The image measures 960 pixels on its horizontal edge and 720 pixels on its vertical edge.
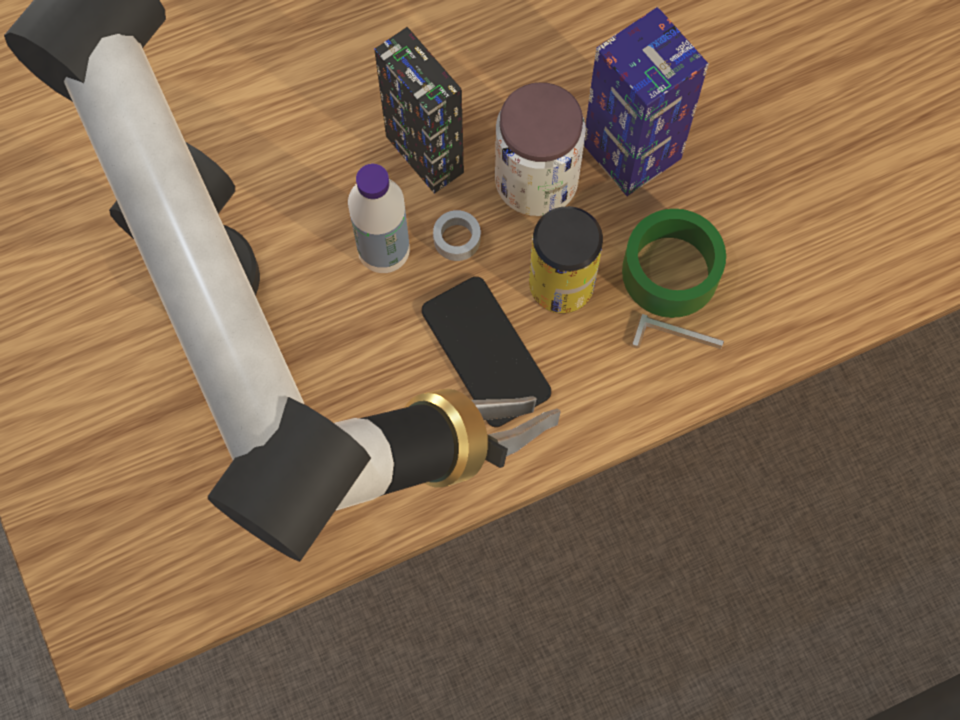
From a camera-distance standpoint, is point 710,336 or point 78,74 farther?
point 710,336

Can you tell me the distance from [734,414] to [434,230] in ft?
3.444

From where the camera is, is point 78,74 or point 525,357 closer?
point 78,74

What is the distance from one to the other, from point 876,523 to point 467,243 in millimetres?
1142

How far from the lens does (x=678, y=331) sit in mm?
1479

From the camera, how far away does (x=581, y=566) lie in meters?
2.341

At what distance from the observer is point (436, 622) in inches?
91.08

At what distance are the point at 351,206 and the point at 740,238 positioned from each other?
0.407 metres

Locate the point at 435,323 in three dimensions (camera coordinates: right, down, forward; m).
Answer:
(-0.044, -0.036, 1.482)

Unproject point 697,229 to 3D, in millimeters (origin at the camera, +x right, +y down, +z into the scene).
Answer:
(217, -130, 1479)

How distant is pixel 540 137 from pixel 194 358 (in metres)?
0.521

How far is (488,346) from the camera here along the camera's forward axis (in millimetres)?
1474

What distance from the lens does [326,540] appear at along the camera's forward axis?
142.1cm

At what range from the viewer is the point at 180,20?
1.601m

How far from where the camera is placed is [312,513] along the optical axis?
97.4 cm

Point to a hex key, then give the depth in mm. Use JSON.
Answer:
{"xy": [671, 330], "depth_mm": 1480}

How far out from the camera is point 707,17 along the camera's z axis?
5.254ft

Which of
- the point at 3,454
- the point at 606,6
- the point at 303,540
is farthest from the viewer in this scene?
the point at 606,6
